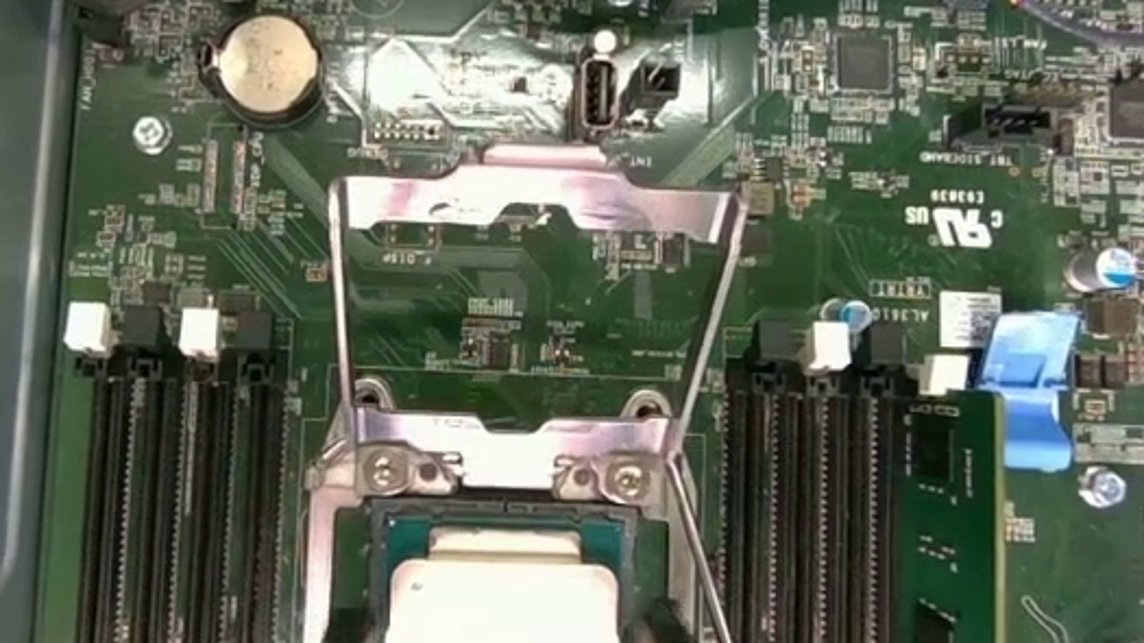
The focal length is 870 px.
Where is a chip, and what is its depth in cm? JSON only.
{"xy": [863, 53], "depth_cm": 17.9}
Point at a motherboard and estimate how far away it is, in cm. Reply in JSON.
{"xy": [922, 168], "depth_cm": 17.8}
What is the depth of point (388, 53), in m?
0.18
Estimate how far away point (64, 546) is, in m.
0.17
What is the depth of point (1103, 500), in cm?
17.1
